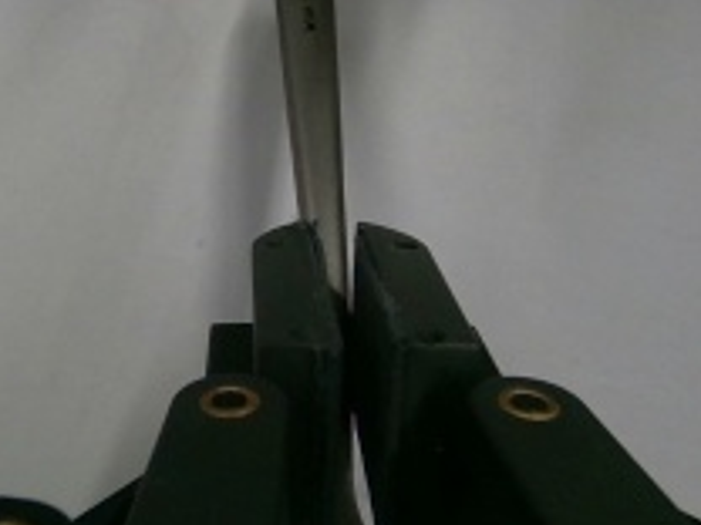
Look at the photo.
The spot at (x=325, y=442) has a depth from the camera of 7.7 cm.
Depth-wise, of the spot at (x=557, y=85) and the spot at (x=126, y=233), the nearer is the spot at (x=126, y=233).
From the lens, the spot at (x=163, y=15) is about 18.2 cm away.
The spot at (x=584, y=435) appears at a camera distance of 6.7 cm.
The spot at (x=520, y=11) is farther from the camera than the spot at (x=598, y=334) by 3.9 cm.
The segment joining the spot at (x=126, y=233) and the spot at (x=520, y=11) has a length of 11.6 cm.
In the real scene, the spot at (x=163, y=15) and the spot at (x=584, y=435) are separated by 15.5 cm, point to point.
